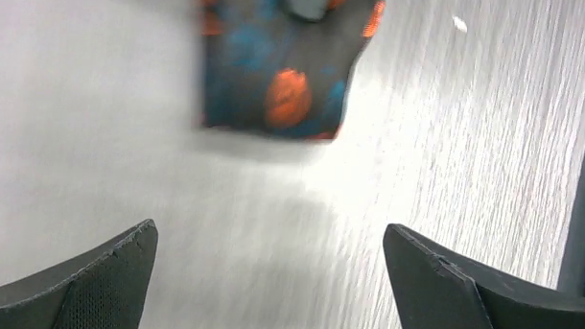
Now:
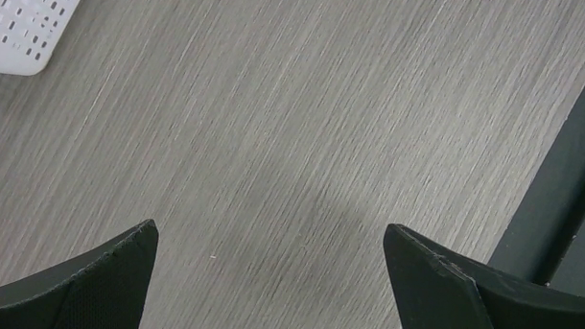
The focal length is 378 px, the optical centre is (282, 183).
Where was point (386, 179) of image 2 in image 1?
hidden
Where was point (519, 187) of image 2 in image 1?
[555, 251]
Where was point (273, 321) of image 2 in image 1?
out of view
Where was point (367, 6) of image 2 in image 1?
hidden
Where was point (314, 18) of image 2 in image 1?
hidden
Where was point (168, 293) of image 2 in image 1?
out of view
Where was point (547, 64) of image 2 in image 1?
[551, 101]
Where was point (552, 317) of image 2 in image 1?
on the gripper
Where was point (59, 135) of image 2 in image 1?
out of view
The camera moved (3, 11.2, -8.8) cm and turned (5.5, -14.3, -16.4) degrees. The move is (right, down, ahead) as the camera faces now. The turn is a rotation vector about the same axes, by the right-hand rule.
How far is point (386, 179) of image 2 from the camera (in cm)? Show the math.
Match in image 1: hidden, so can't triangulate
Estimated depth ~ 27.7 cm
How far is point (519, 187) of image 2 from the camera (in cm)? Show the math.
Match in image 1: (555, 251)
Lens distortion: small
With the camera's turn undone = (555, 251) rotated by (-5.5, 14.3, 16.4) degrees = (699, 426)
Disparity in y = 426 - 187 = 239 px
Pixels from centre = 426 - 183 = 243 px
Depth = (focal length * move down - pixels from centre * move ahead) / disparity = (378 * 11.2 - 243 * (-8.8)) / 239 = (4233.6 - (-2138.4)) / 239 = 6372 / 239 = 26.7 cm
